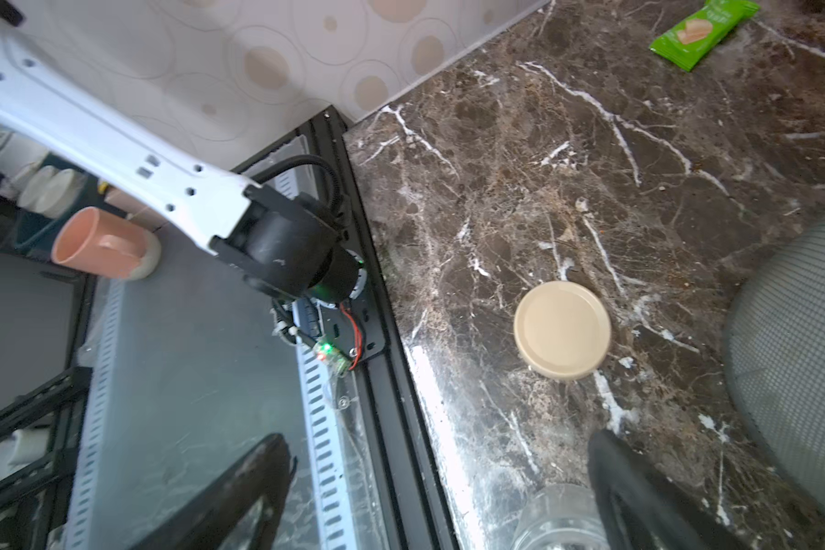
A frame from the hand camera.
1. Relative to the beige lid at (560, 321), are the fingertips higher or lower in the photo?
lower
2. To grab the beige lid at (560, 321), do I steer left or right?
right
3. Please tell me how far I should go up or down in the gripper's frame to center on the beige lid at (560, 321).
down: 7.1 centimetres
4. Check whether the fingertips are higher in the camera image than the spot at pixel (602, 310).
no
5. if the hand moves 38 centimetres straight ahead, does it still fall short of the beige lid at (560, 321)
no
